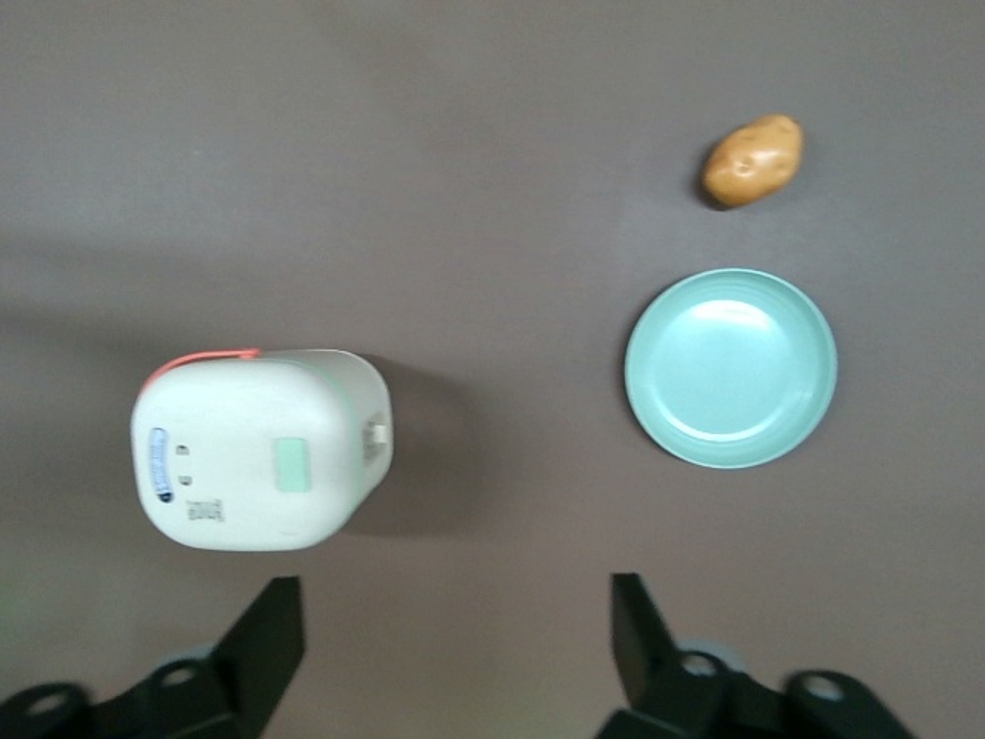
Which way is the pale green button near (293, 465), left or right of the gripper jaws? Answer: left
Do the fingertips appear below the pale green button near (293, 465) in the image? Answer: yes
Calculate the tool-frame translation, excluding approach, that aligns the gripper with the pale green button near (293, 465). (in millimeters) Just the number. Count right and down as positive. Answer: -158, 64
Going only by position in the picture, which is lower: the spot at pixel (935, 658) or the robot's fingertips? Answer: the spot at pixel (935, 658)
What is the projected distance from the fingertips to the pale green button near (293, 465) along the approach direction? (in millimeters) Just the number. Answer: 316
